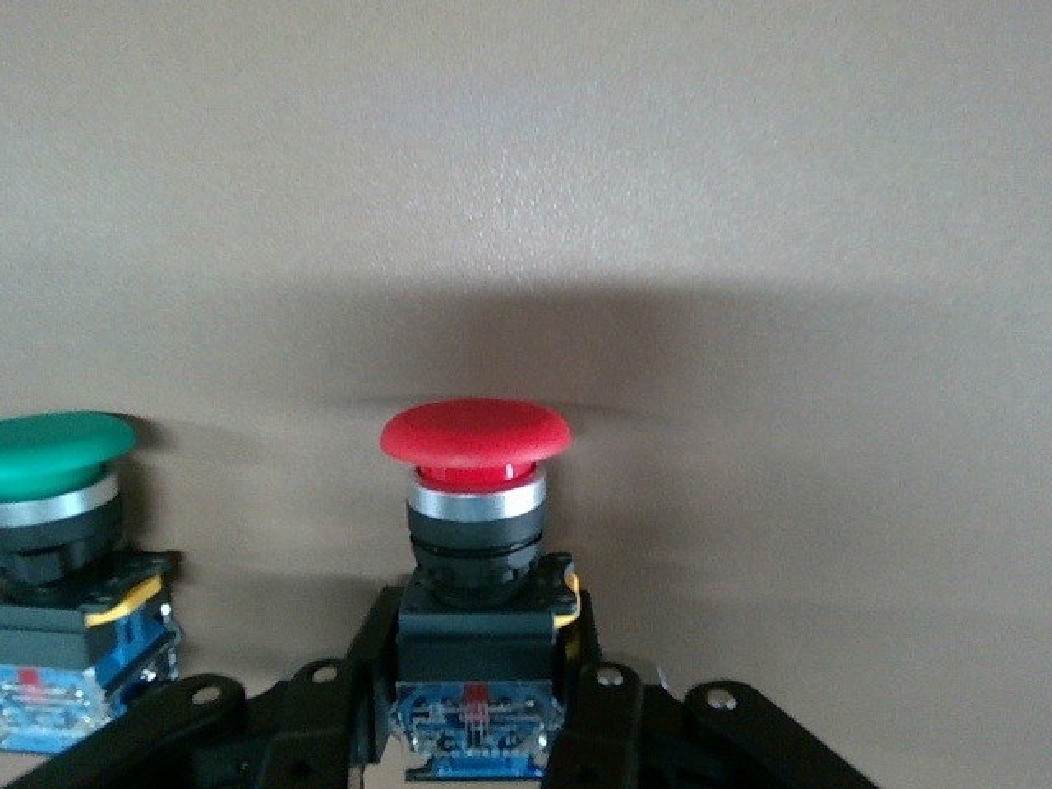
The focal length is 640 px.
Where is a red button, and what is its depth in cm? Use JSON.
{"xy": [462, 442], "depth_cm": 12.7}
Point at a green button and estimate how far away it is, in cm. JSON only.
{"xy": [53, 452], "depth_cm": 14.0}
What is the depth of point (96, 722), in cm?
14.9
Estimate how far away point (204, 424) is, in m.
0.16
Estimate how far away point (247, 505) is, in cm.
16.5
